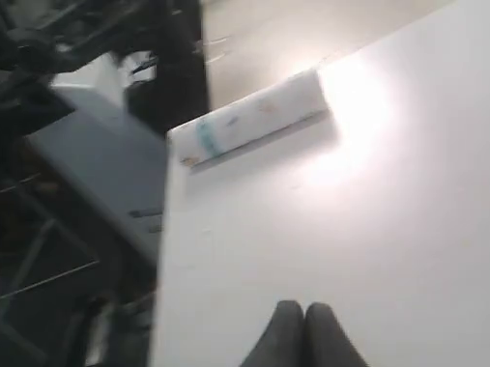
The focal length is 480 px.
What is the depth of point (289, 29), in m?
1.113
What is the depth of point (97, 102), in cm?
140.6
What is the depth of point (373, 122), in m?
0.686
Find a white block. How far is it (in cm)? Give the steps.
Location: (256, 120)
Edge pixels: (176, 150), (321, 88)
Size in the image = sqrt((321 - 176)^2 + (150 - 88)^2) = 158 px
Physical size: about 25.0 cm
Distance from the camera = focal length * physical size / size in the image = 480 * 25.0 / 158 = 75.9 cm
